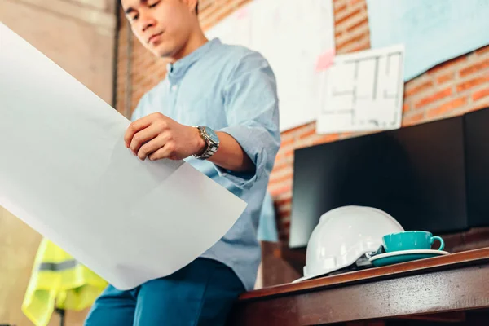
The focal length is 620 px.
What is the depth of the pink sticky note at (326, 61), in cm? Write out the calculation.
Opposite edges: (333, 49), (317, 70)
Physical span ≈ 12.6 cm
Apparent span = sqrt((333 - 317)^2 + (70 - 49)^2) = 26 px
Distance from the camera = focal length * physical span / apparent span = 620 * 12.6 / 26 = 300.5 cm
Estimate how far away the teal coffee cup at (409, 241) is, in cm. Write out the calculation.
Opposite edges: (382, 242), (443, 240)
Physical span ≈ 10.8 cm
Apparent span = sqrt((443 - 382)^2 + (242 - 240)^2) = 61 px
Distance from the camera = focal length * physical span / apparent span = 620 * 10.8 / 61 = 109.8 cm
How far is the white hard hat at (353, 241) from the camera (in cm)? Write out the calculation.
Opposite edges: (292, 282), (396, 220)
Physical span ≈ 24.7 cm
Apparent span = sqrt((396 - 292)^2 + (282 - 220)^2) = 121 px
Distance from the camera = focal length * physical span / apparent span = 620 * 24.7 / 121 = 126.6 cm
